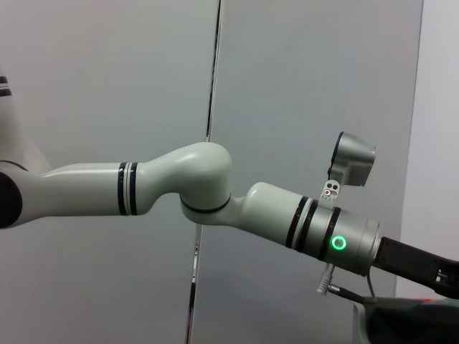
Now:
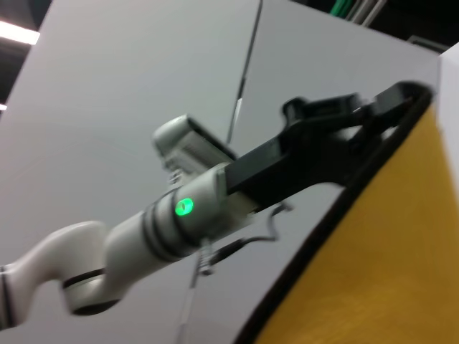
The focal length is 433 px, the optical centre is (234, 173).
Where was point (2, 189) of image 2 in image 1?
[24, 56]
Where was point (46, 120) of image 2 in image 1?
out of view
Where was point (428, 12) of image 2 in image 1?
out of view
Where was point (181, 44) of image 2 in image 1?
out of view
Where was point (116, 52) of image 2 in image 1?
out of view
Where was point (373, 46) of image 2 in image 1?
out of view
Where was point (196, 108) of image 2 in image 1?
out of view
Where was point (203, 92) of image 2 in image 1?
out of view
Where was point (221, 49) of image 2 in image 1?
out of view
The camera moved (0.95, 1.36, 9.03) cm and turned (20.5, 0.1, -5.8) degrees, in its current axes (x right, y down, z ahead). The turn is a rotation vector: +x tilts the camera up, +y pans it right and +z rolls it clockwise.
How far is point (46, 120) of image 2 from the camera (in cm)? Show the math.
Match in image 1: out of view, so can't triangulate
Depth by eye ≈ 72.7 cm
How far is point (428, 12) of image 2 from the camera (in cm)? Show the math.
Match in image 1: out of view, so can't triangulate
Depth by eye ≈ 269.1 cm
